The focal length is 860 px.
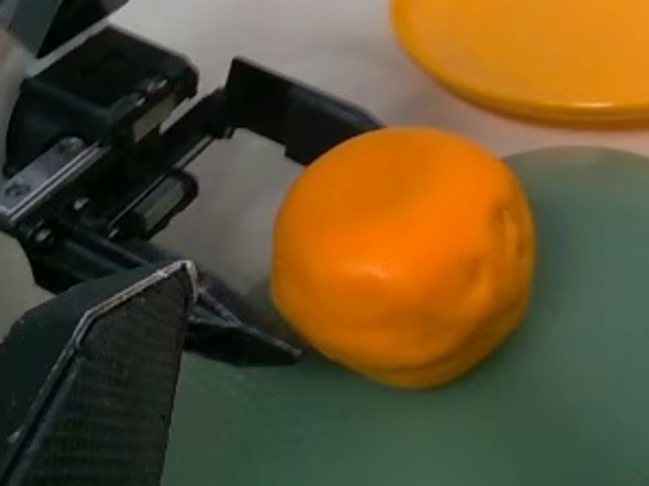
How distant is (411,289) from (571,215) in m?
0.09

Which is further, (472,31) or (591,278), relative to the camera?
(472,31)

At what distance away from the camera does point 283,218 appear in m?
0.23

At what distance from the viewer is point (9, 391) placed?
0.07 metres

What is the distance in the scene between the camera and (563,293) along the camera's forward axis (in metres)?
0.25

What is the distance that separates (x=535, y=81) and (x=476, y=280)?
0.492 feet

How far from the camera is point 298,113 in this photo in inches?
10.95

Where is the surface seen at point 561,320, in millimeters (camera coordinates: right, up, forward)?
(68, -22, 242)

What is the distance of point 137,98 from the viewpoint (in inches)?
9.71

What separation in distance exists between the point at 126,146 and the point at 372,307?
0.09 metres

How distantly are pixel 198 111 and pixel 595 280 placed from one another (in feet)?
0.44

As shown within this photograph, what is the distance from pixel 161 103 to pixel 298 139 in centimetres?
4.8

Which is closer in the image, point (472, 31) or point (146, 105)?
point (146, 105)

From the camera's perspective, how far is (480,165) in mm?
223

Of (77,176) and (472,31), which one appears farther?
(472,31)

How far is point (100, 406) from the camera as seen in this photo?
0.08 m

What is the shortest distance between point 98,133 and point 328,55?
0.18 meters

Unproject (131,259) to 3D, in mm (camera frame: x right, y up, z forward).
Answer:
(-51, -4, 237)

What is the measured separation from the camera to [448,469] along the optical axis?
0.22 meters

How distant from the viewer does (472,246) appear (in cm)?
21.0

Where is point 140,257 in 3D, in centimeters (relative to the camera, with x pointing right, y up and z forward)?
(-5.0, -0.4, 24.1)
